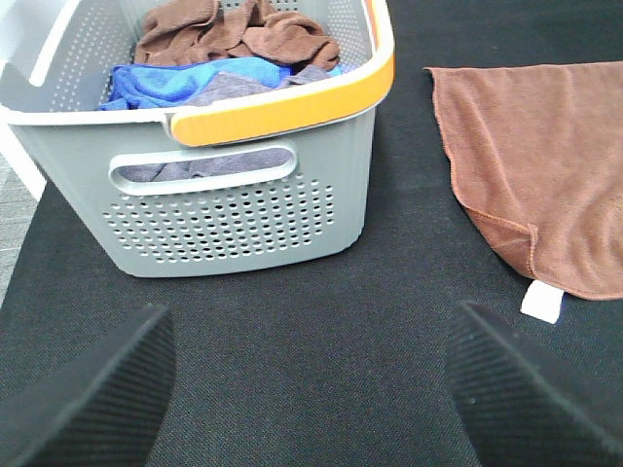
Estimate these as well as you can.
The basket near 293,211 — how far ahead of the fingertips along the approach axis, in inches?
9.7

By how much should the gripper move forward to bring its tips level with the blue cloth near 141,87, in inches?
15.6

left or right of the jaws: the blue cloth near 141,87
left

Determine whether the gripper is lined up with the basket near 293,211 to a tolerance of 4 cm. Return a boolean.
false

